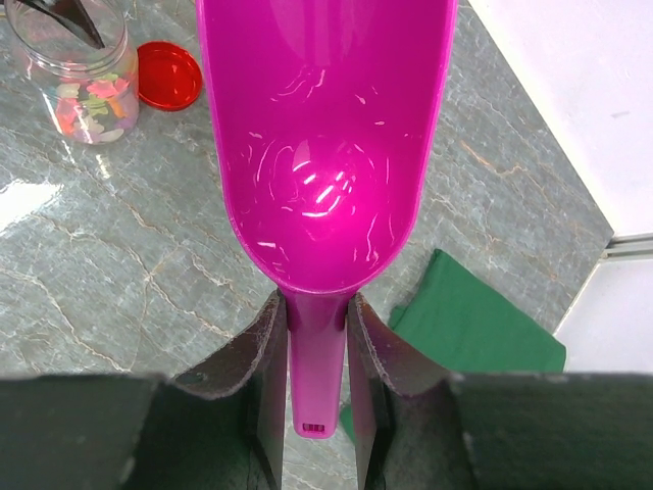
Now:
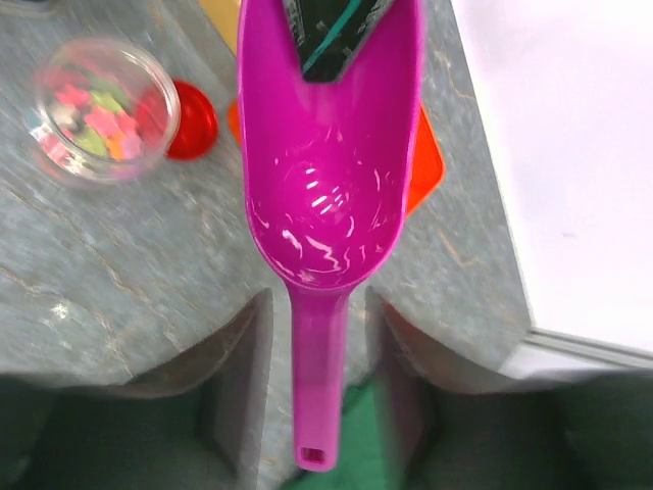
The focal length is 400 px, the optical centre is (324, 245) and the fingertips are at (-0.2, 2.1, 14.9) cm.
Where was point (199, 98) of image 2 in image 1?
[180, 54]
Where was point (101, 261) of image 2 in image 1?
[126, 206]
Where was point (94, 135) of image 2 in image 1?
[97, 99]
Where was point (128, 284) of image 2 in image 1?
[152, 223]
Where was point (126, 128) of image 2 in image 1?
[121, 89]
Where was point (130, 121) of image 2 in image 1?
[124, 84]
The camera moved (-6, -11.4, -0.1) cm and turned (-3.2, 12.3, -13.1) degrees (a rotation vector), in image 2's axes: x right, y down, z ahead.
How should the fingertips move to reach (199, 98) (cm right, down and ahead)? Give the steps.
In image 1: (180, 54)
Lens distortion: small
Corrected for the turn = (180, 54) rotated by (3.2, -12.3, 13.1) degrees = (126, -37)
Shift in y = -37 - 98 = -135 px
Pixels from centre = -37 - 245 = -282 px
Depth = (focal length * move down - pixels from centre * move ahead) / shift = (400 * (-11.4) - (-282) * (-0.1)) / (-135) = (-4560 - 28.2) / (-135) = -4588.2 / (-135) = 34.0 cm
Right of the camera = (x - centre x) * depth / focal length = (199 - 324) * 34.0 / 400 = -10.6 cm
Down from the camera = (y - centre y) * depth / focal length = (98 - 245) * 34.0 / 400 = -12.5 cm
Offset = (right, down, depth) - fingertips = (-10.6, -12.5, 34.0) - (-0.2, 2.1, 14.9) = (-10.4, -14.6, 19.1) cm
If I closed now, would that point be between the fingertips? no
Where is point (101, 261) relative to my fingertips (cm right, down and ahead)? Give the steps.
In image 1: (126, 206)
Lens distortion: small
Corrected for the turn = (126, 206) rotated by (3.2, -12.3, 13.1) degrees = (22, 114)
Shift in y = 114 - 261 = -147 px
Pixels from centre = 114 - 245 = -131 px
Depth = (focal length * move down - pixels from centre * move ahead) / shift = (400 * (-11.4) - (-131) * (-0.1)) / (-147) = (-4560 - 13.1) / (-147) = -4573.1 / (-147) = 31.1 cm
Right of the camera: about -17.5 cm
Down from the camera: about 1.2 cm
Offset = (right, down, depth) - fingertips = (-17.5, 1.2, 31.1) - (-0.2, 2.1, 14.9) = (-17.3, -0.9, 16.2) cm
If I closed now, would that point be between the fingertips? no
